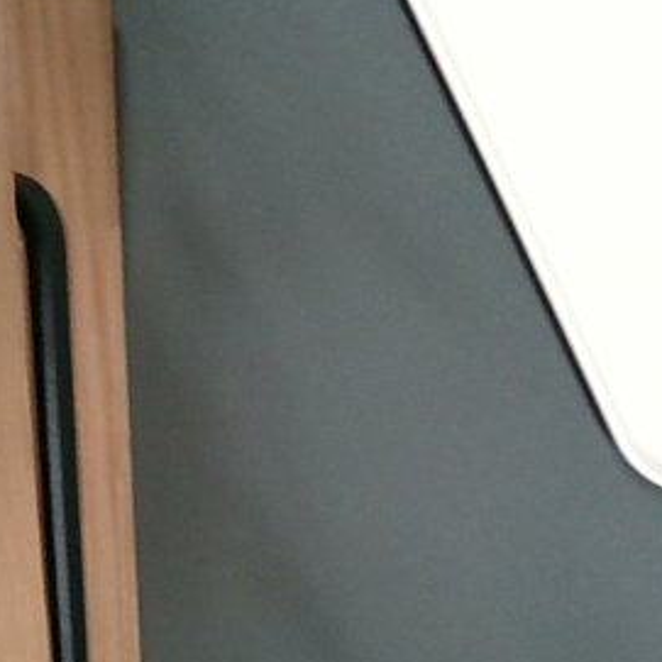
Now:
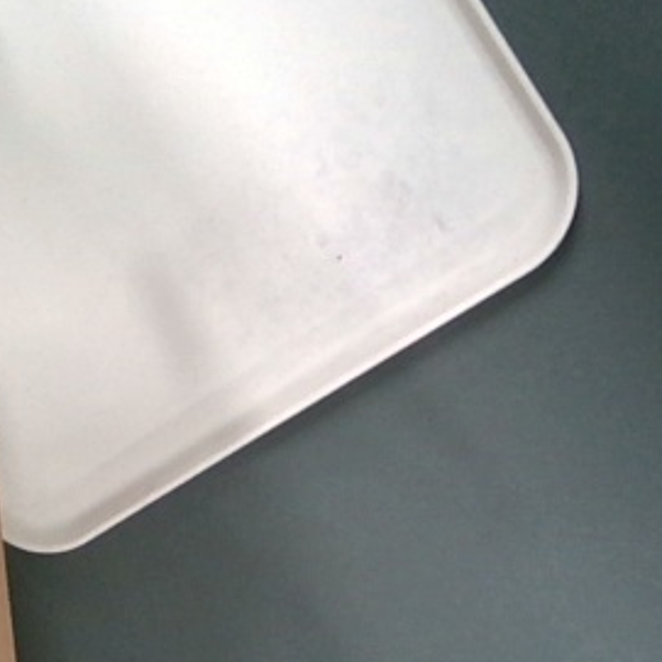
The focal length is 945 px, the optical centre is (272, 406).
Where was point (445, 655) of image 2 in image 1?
out of view
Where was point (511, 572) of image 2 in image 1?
out of view
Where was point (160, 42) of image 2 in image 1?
out of view
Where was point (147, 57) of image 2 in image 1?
out of view
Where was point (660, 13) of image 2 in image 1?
out of view
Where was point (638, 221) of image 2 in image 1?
out of view
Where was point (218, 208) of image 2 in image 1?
out of view
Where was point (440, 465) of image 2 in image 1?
out of view
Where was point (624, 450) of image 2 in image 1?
out of view
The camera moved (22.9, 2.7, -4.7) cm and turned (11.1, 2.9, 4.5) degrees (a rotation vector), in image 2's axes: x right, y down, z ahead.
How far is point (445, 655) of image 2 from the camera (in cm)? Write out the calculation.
In image 1: out of view, so can't triangulate
Depth by eye ≈ 36.8 cm
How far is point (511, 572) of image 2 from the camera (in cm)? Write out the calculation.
In image 1: out of view, so can't triangulate
Depth by eye ≈ 36.0 cm
